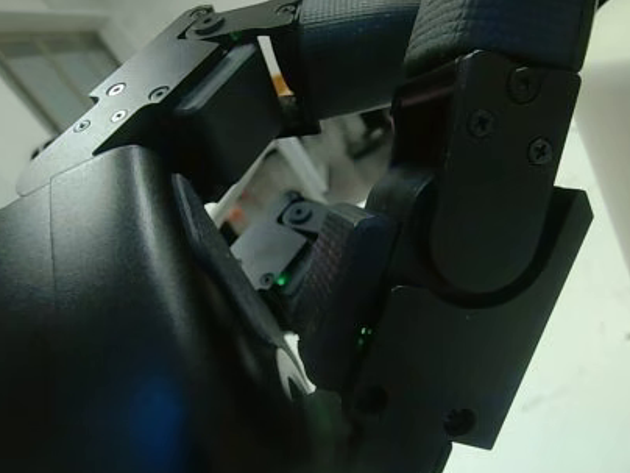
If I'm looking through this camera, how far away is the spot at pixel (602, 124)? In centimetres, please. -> 10.0 centimetres.
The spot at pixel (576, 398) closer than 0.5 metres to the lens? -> Yes.
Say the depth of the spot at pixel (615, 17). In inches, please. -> 4.0 inches.
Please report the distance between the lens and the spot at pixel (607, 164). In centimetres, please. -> 10.4 centimetres.
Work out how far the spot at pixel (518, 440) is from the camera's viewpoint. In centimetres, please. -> 20.9 centimetres.
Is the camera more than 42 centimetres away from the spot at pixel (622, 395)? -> No.
